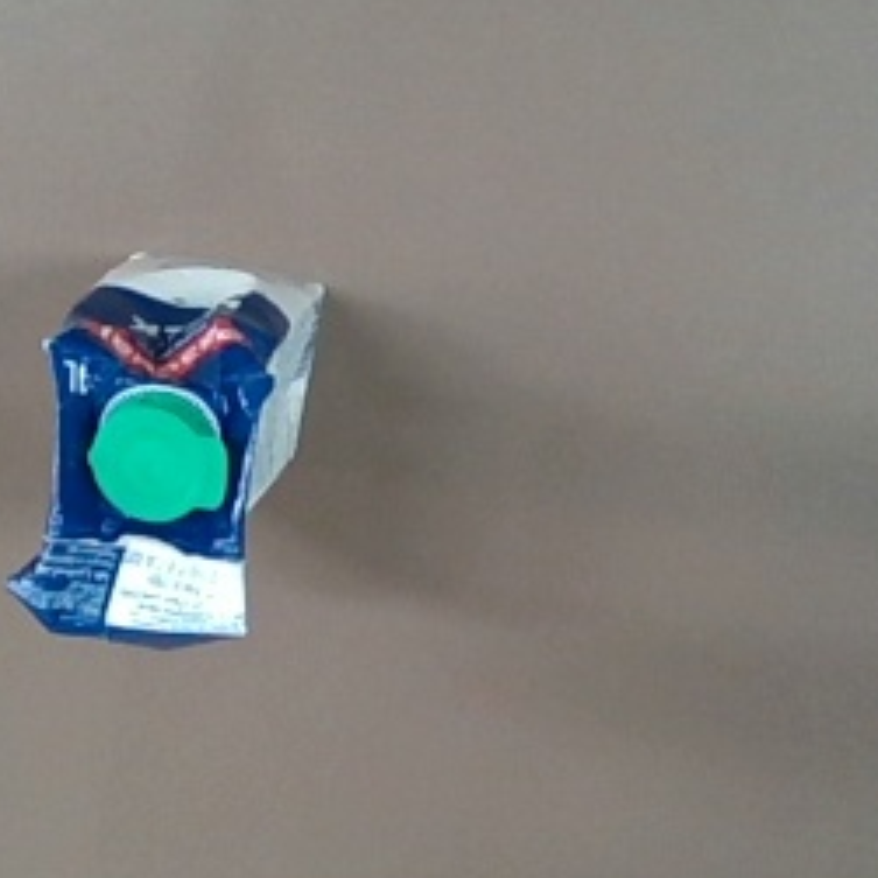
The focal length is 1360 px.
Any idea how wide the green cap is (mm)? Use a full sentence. Side to side, the width of the green cap is about 31 mm.
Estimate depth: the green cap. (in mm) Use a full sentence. From the lens, the green cap is about 319 mm away.
